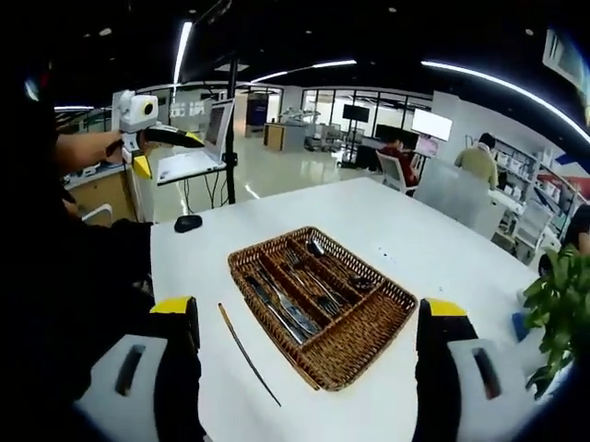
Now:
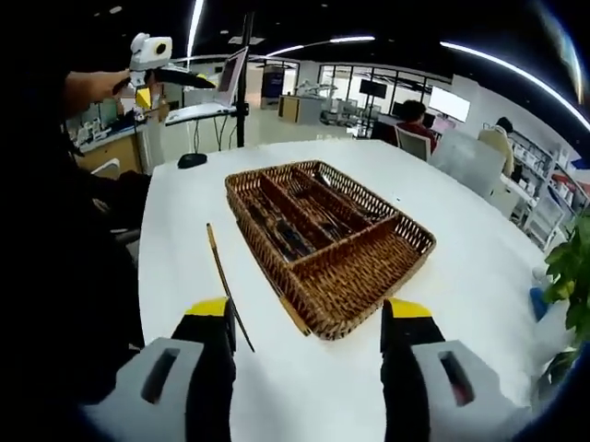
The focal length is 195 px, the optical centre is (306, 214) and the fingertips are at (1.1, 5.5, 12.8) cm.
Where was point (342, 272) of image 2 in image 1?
[339, 338]
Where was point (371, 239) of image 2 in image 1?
[362, 306]
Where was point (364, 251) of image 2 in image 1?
[356, 318]
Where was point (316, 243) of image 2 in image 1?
[316, 317]
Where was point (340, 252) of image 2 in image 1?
[337, 325]
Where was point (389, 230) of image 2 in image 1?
[377, 294]
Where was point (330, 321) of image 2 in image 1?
[334, 385]
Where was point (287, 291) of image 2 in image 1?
[298, 361]
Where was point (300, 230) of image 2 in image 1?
[302, 305]
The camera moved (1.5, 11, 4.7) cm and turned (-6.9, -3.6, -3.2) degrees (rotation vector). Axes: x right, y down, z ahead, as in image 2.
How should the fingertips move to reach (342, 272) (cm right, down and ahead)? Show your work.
In image 1: (339, 338)
Lens distortion: too large to triangulate
Estimated depth ~ 27.5 cm
Right of the camera ~ 5.3 cm
Down from the camera ~ 8.6 cm
From the fingertips = (right, down, depth) - fingertips = (5.3, 8.6, 27.5) - (1.1, 5.5, 12.8) = (4.2, 3.1, 14.7) cm
Between the fingers? no
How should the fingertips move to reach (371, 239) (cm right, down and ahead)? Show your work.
In image 1: (362, 306)
Lens distortion: too large to triangulate
Estimated depth ~ 32.2 cm
Right of the camera ~ 11.3 cm
Down from the camera ~ 4.5 cm
From the fingertips = (right, down, depth) - fingertips = (11.3, 4.5, 32.2) - (1.1, 5.5, 12.8) = (10.2, -1.0, 19.4) cm
Between the fingers? no
